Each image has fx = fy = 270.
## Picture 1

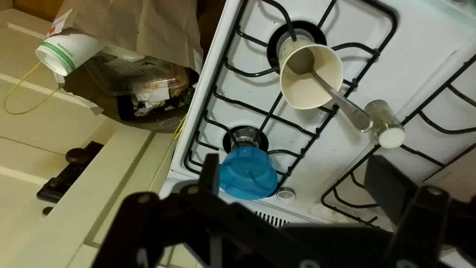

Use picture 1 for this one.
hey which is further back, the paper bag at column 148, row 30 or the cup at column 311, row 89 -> The paper bag.
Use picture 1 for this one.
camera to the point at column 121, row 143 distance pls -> About 29.8 in.
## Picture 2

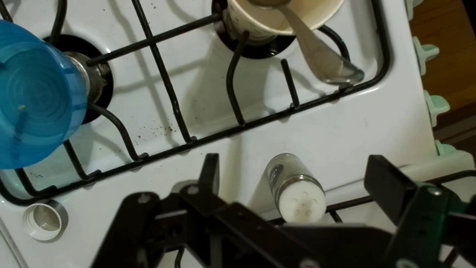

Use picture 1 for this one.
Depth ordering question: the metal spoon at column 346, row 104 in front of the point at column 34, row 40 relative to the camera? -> Yes.
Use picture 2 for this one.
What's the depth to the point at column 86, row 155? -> About 12.8 in.
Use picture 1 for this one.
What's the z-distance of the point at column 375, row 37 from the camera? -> About 17.2 in.
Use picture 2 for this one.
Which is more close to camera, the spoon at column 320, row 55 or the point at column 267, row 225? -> The point at column 267, row 225.
